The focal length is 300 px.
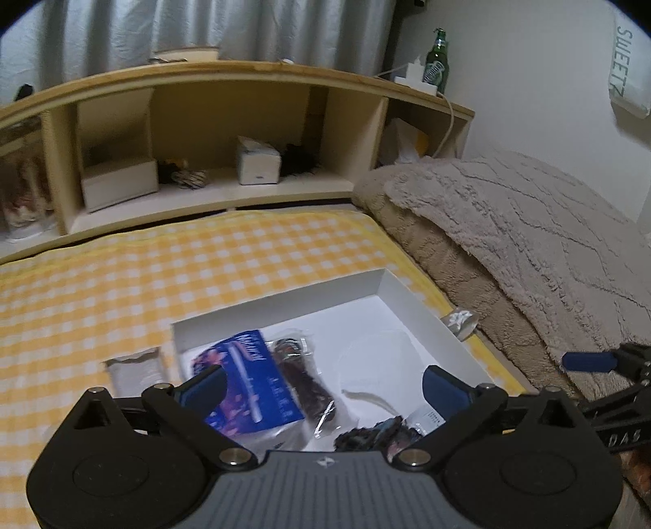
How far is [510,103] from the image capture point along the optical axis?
0.598m

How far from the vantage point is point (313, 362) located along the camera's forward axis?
1.196 feet

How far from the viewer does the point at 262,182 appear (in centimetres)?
66.4

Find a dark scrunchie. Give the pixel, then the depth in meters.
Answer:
[379, 438], 0.251 meters

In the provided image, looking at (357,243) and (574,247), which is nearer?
(574,247)

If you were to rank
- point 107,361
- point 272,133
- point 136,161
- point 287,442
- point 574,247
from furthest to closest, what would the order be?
point 272,133 > point 136,161 > point 574,247 > point 107,361 > point 287,442

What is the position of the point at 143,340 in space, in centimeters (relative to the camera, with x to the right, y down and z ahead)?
(-23.6, 5.7, 34.0)

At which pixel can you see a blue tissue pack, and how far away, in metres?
(252, 387), 0.267 metres

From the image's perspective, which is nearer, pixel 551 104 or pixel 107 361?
pixel 107 361

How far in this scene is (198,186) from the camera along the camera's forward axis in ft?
1.992

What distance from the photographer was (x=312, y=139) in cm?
83.2

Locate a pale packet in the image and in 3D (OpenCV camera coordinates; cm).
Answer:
[136,372], at (-21.6, 8.8, 29.2)

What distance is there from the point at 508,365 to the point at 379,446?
312mm

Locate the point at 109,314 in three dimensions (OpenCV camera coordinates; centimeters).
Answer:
(-30.7, 2.5, 35.2)

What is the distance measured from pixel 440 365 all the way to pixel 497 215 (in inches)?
10.50

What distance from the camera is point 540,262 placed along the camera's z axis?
0.393 m

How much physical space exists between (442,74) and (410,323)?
0.825 meters

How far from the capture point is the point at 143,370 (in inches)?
11.72

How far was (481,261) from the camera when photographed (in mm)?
452

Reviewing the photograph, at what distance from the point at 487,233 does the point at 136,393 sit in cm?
54.7
